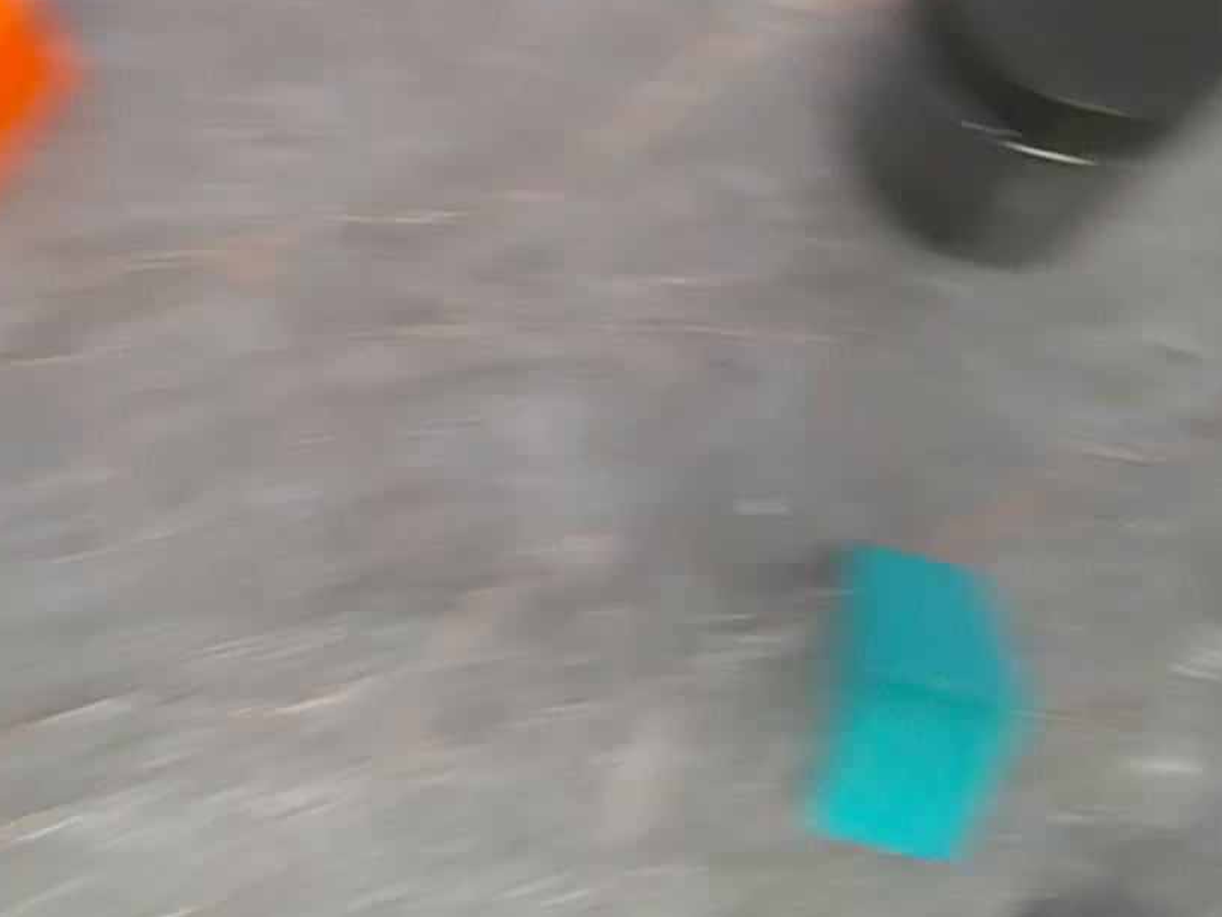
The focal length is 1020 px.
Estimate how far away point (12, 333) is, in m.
0.243
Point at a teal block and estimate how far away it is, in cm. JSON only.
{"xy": [923, 675], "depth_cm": 19.3}
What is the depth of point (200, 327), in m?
0.243
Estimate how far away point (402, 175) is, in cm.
25.4
